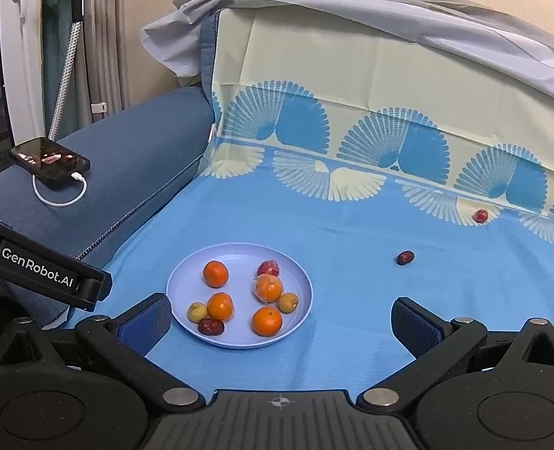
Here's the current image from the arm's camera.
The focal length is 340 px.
1. Give me the range from the camera to the spot at pixel (301, 252). In m, please.
0.564 meters
2. Camera distance of the spot at pixel (37, 378)? In m, please.
0.054 meters
3. The spot at pixel (386, 190) further away than the spot at pixel (58, 172)?
yes
